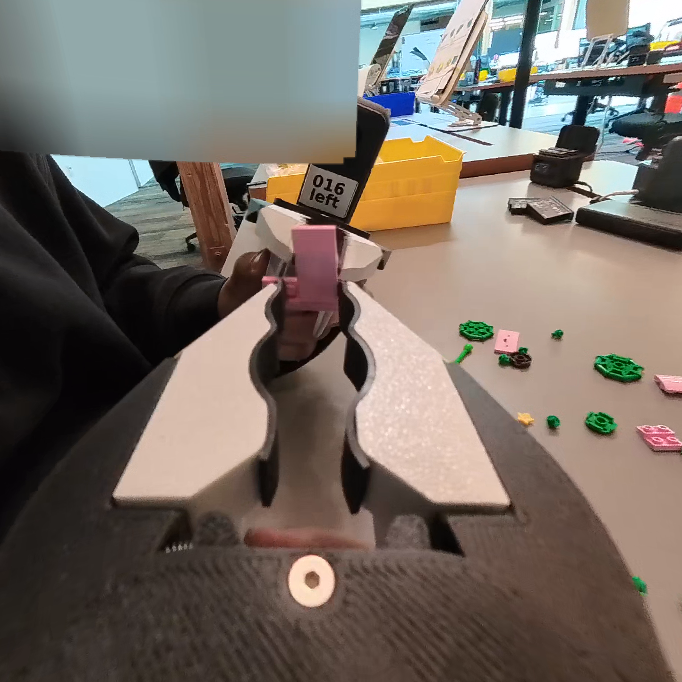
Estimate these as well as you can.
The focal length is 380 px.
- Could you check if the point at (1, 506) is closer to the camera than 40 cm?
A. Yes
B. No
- A
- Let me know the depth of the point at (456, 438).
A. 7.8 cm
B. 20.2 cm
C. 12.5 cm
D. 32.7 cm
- A
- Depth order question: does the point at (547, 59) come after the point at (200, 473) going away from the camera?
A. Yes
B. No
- A
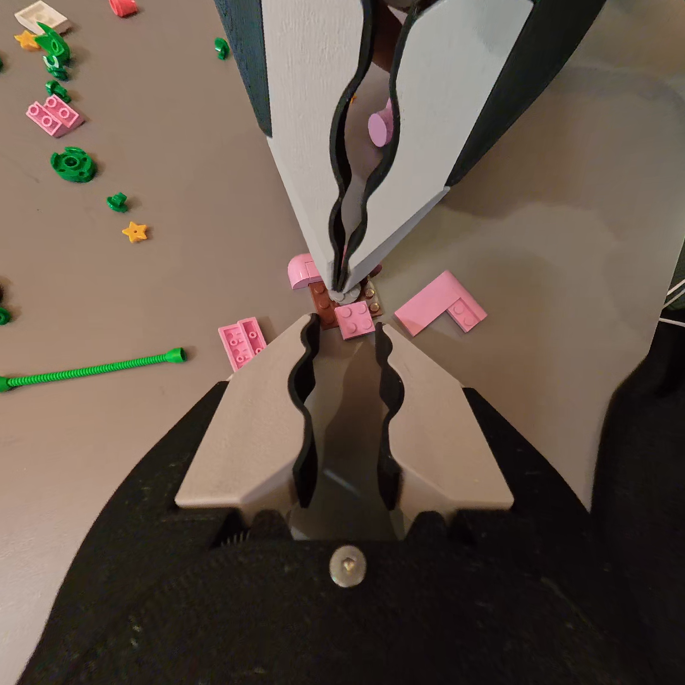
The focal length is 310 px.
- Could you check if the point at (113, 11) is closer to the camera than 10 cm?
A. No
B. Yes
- A
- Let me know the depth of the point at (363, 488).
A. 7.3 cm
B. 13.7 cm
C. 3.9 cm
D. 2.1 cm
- B
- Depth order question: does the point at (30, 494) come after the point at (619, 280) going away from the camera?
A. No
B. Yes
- A
